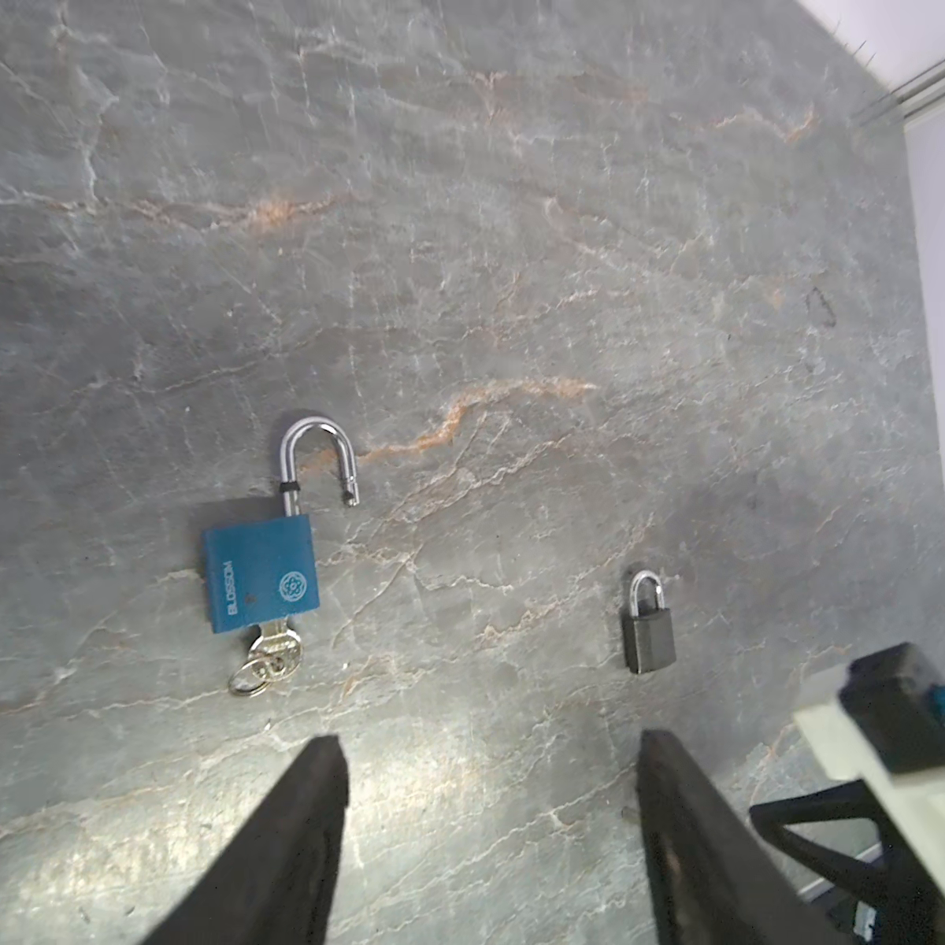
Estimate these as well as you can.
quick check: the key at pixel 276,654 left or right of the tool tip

Left.

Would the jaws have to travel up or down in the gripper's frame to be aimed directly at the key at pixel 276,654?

In the gripper frame, the vertical direction toward the key at pixel 276,654 is down.

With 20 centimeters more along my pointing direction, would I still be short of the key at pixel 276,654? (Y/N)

N

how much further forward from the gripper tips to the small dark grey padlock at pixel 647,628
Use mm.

Approx. 166 millimeters.

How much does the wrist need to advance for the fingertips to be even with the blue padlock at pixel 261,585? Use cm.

About 9.4 centimeters, forward only.

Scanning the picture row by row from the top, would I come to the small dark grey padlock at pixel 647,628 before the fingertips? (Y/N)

Y.

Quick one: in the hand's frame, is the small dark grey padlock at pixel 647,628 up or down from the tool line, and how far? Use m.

The TCP, moving up or down in the gripper frame to center on the small dark grey padlock at pixel 647,628, needs to go 0.122 meters down.

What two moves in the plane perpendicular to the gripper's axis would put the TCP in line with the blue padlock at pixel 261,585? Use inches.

The sideways and vertical offset from the gripper's axis to the blue padlock at pixel 261,585 is 3.1 inches to the left and 1.4 inches down.

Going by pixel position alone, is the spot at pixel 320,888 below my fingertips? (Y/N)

Y.

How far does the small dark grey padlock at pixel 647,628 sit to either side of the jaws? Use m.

My estimate is 0.096 meters to the right.

